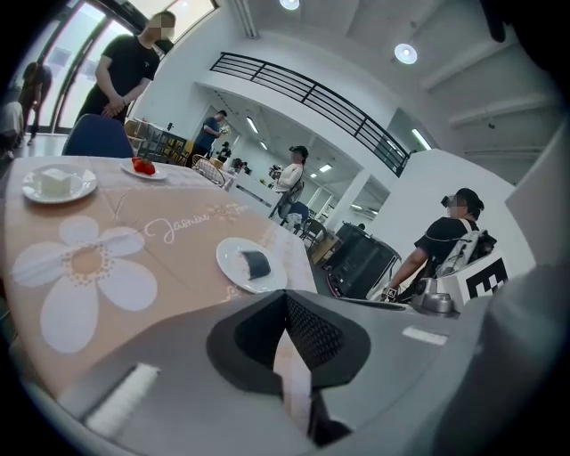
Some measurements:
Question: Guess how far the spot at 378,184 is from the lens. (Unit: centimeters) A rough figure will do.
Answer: 290 cm

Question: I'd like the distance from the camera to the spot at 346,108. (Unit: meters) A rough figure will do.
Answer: 2.46 m

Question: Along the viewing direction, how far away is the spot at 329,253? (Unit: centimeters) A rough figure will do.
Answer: 237 cm

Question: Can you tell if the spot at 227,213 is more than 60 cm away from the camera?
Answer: no

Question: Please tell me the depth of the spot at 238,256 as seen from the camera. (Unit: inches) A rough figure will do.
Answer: 10 in

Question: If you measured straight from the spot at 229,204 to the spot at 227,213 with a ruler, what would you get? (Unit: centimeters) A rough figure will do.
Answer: 9 cm

